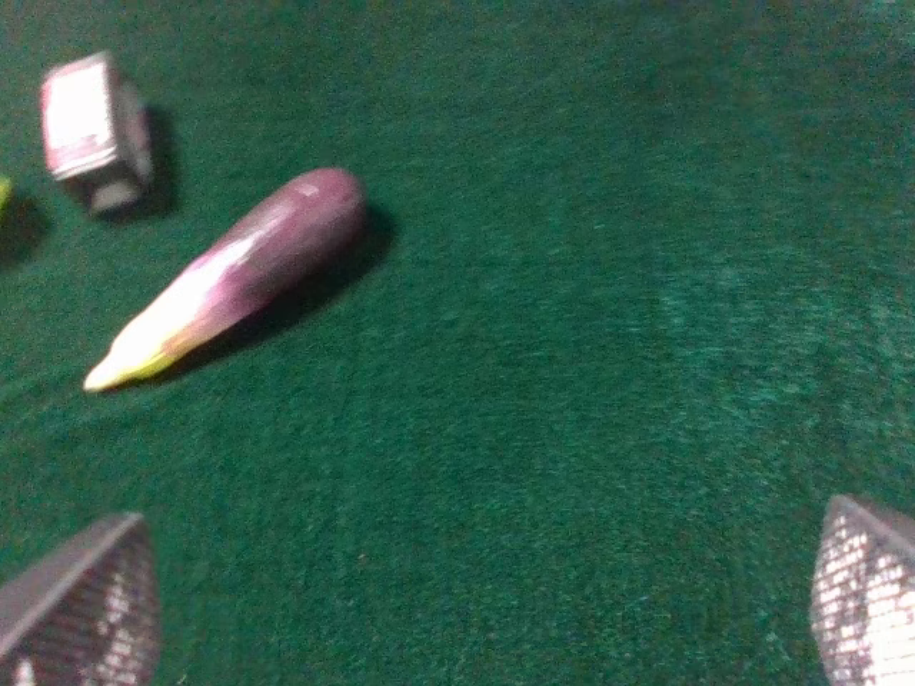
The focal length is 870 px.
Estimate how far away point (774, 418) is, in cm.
43.9
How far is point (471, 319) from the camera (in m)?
0.473
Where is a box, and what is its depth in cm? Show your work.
Pixel: (93, 117)
Edge pixels: (86, 58), (105, 210)
Size in pixels = sqrt((105 - 86)^2 + (210 - 58)^2) = 153 px
True size: about 8.8 cm
Distance = focal length * true size / size in pixels = 870 * 8.8 / 153 = 50.0 cm
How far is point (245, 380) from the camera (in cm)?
46.2
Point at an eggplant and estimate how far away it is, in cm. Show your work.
Pixel: (306, 222)
Edge pixels: (84, 388), (357, 183)
Size in pixels = sqrt((357 - 84)^2 + (388 - 183)^2) = 341 px
True size: about 18.0 cm
Distance = focal length * true size / size in pixels = 870 * 18.0 / 341 = 45.9 cm
